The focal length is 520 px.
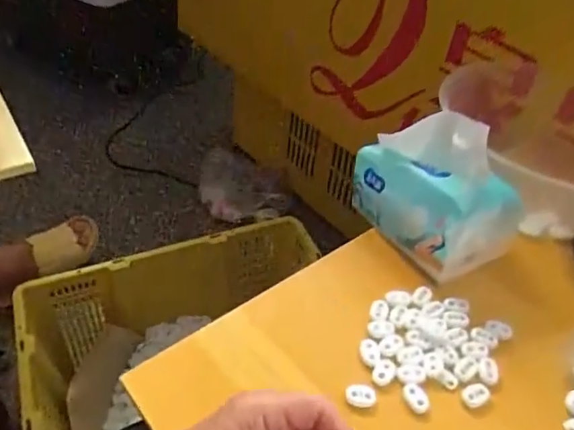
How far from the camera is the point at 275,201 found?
126.9 centimetres

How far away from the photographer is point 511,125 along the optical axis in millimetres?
726

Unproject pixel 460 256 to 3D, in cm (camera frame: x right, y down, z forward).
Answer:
(15.5, 3.7, 47.0)

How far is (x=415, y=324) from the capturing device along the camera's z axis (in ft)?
1.44

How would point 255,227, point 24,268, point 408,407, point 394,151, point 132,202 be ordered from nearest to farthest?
point 408,407
point 394,151
point 255,227
point 24,268
point 132,202

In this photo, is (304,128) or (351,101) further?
(304,128)

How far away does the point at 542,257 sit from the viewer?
51.8 centimetres

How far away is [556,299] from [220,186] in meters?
0.85

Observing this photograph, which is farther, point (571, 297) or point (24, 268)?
point (24, 268)

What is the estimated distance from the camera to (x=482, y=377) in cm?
40.9

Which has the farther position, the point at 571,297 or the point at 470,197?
the point at 571,297

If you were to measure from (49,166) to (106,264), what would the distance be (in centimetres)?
42.1

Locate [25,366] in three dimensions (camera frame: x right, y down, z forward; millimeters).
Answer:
(-351, 204, 705)

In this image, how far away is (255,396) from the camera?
0.31 metres

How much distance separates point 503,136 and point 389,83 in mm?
254

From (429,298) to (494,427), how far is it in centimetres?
11.5

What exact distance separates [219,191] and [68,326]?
50.8 cm

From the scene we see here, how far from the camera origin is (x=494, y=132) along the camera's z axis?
0.72 metres

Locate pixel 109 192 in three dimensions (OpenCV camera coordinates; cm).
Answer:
(-39.3, -5.0, 115.9)

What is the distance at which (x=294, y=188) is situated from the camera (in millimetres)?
1264

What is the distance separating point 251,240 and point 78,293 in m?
0.29

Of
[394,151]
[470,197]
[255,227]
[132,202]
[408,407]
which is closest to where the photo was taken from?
[408,407]

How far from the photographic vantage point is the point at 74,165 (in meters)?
1.11
